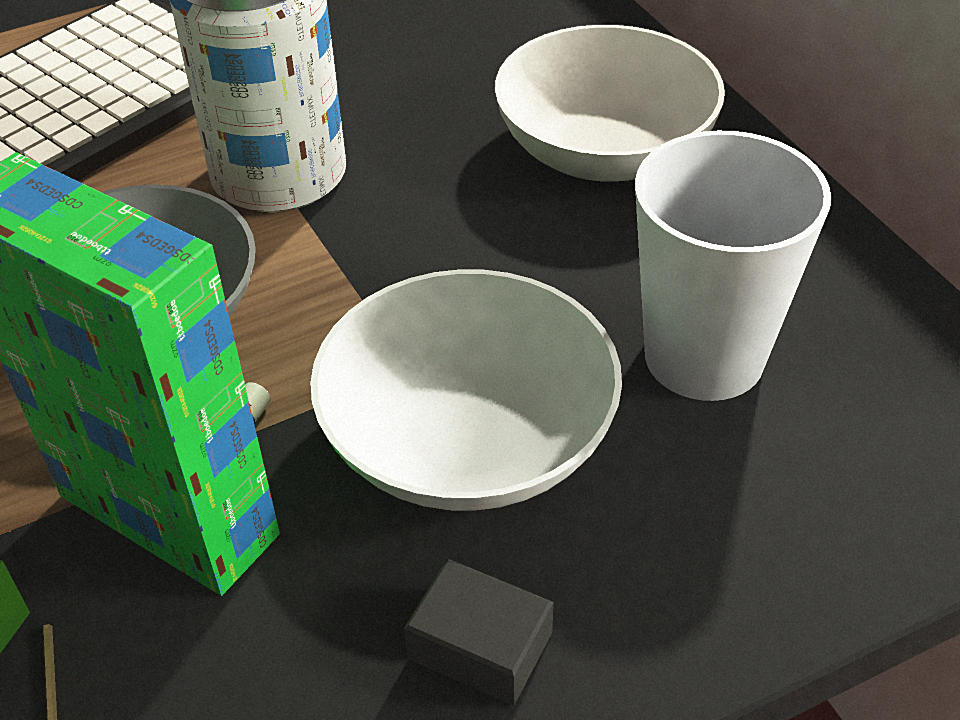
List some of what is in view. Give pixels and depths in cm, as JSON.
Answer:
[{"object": "box", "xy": [130, 373], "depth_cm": 41.8}, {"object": "block", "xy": [479, 631], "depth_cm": 46.5}]

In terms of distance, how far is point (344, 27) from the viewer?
31.99 inches

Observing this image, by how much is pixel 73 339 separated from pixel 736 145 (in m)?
0.300

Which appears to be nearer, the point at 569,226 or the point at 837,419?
the point at 837,419

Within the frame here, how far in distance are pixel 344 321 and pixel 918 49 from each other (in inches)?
16.25

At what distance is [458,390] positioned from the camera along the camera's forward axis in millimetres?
580

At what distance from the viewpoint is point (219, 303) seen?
42.5cm

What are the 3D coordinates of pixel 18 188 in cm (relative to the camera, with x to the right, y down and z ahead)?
(-16.3, -6.1, 43.0)

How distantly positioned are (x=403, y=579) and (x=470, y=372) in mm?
117

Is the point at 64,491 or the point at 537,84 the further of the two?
the point at 537,84

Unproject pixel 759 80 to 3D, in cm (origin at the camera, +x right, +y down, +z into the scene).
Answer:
(20.7, -20.7, 90.5)

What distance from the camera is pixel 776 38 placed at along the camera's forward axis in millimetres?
869

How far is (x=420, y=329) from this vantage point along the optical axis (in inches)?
23.10

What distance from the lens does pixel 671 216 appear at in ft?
1.867

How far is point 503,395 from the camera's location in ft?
1.893

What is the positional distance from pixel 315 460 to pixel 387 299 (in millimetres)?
83

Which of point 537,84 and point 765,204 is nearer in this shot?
point 765,204

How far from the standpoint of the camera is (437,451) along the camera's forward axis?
0.554 meters
